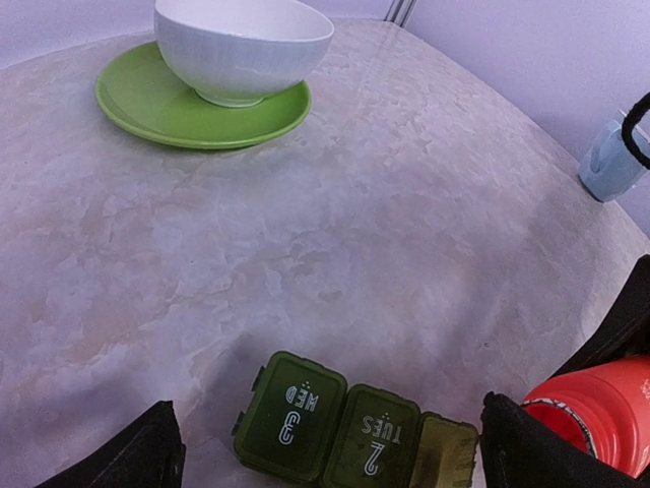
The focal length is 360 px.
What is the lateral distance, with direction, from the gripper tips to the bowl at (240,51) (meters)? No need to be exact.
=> 0.05 m left
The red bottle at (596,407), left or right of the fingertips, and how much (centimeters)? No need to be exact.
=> 7 cm right
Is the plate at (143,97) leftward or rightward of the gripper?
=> Left
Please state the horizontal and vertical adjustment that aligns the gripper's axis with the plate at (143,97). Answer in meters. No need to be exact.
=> 0.12 m left and 0.09 m up
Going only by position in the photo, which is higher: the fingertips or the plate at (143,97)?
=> The plate at (143,97)
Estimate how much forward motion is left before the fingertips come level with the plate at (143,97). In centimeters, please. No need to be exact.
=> 16 cm
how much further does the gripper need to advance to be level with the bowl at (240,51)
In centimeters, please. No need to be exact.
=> 13 cm
